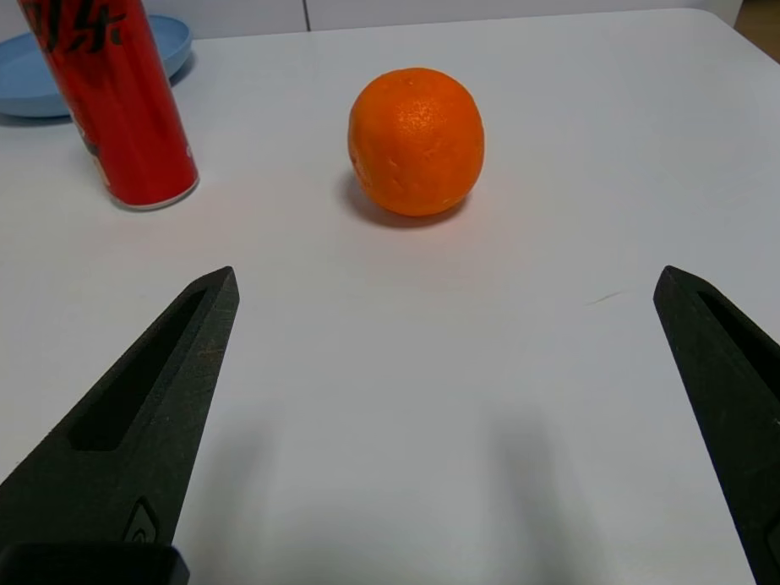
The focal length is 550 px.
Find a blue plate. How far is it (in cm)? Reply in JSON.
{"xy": [4, 79], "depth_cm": 50.6}
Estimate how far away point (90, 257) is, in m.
0.309
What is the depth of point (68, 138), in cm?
42.7
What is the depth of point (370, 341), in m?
0.249
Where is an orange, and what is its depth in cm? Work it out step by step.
Position in the image: (413, 121)
Edges: (416, 68), (416, 215)
Apparent size = 215 - 68 = 147 px
Physical size ~ 7.5 cm
Depth = focal length * physical size / apparent size = 550 * 7.5 / 147 = 28.1 cm
